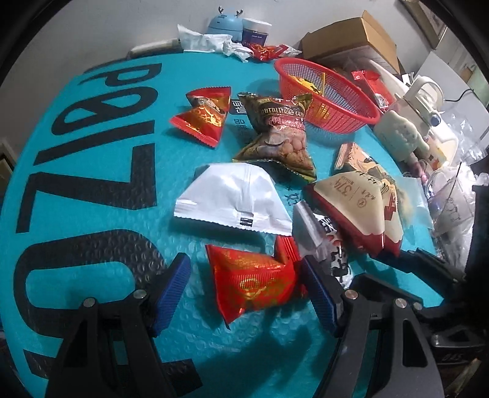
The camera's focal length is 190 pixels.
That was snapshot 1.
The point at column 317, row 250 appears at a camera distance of 12.3 centimeters.
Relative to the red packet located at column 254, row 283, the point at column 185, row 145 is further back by 7.2 centimeters.
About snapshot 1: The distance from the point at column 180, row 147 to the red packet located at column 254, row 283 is 13.9 centimeters.
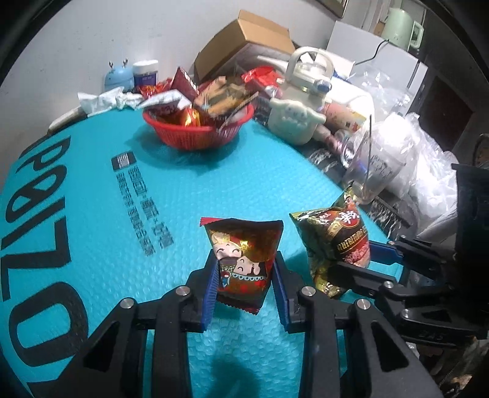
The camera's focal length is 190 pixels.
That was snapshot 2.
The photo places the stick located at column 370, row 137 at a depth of 25.5 centimeters.
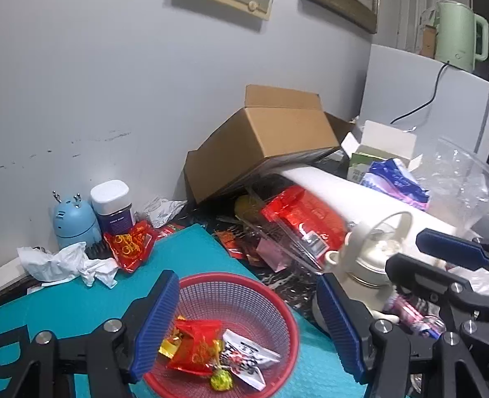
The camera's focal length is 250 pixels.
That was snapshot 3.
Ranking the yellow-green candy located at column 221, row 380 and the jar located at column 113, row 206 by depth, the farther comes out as the jar.
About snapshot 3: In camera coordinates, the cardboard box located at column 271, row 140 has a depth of 38.3 centimeters.
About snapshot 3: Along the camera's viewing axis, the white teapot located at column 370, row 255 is 24.3 centimeters out.
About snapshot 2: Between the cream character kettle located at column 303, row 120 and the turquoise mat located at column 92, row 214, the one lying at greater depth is the cream character kettle.
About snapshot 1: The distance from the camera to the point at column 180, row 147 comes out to 16.7 centimeters.
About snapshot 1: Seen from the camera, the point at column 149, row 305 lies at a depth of 6.9 centimeters.
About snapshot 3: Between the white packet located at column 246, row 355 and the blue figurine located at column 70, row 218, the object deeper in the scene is the blue figurine.
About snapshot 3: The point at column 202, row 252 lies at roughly 42.1 centimeters from the camera.
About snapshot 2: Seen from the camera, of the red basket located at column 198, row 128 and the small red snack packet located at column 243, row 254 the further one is the red basket.
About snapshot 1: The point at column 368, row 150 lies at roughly 24.9 centimeters from the camera.
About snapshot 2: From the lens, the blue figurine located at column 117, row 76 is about 30.0 centimeters away.
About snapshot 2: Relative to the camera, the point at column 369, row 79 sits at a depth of 37.4 centimeters.
